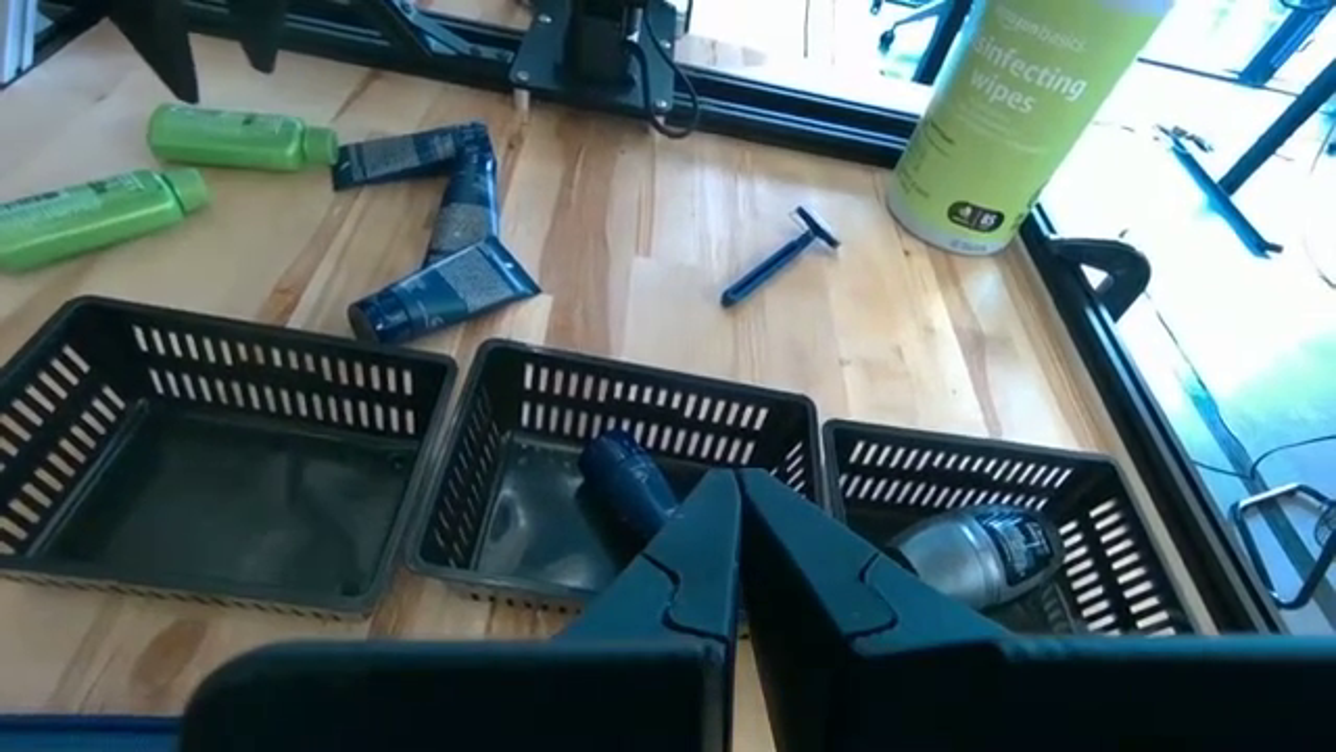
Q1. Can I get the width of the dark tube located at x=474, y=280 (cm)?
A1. 3.4

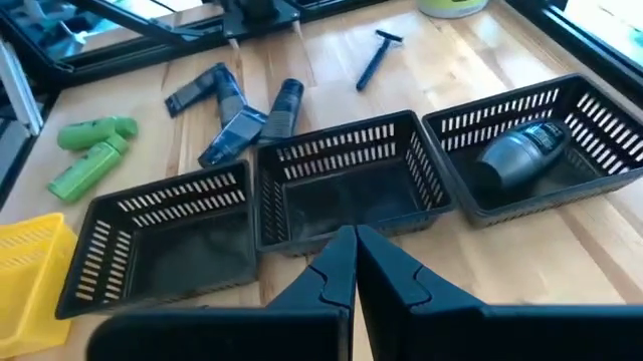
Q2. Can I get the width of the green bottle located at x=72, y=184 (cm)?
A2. 3.2

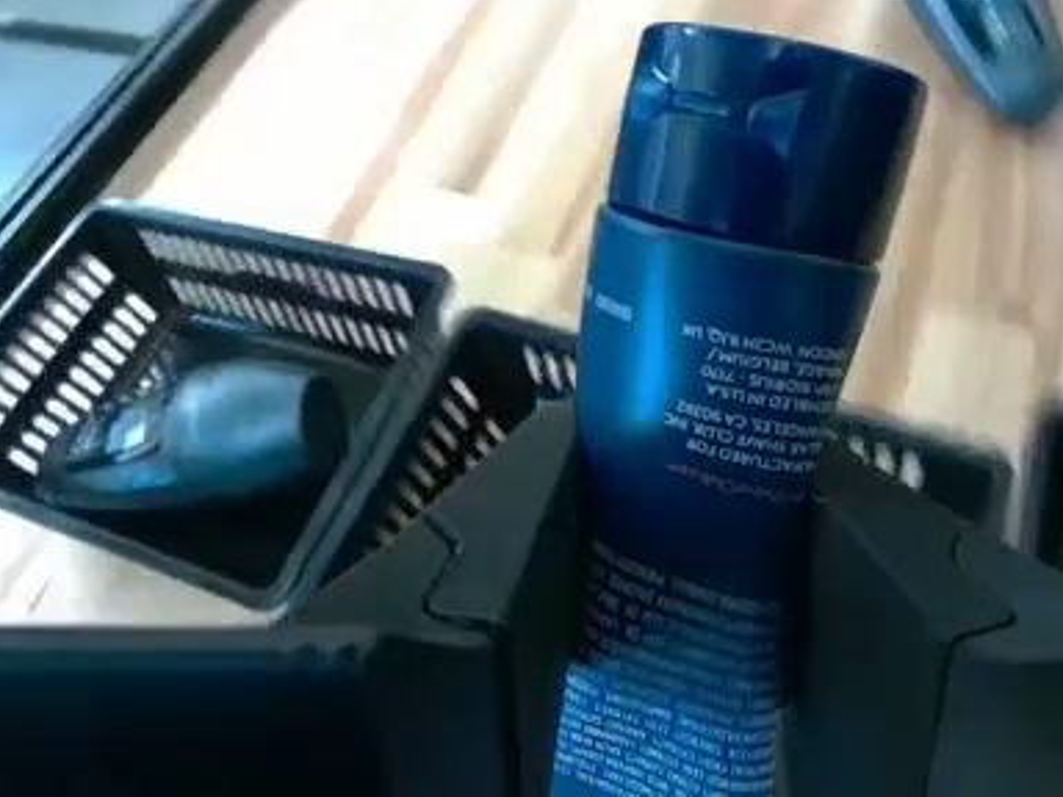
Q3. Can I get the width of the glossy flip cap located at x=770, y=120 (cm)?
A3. 1.8

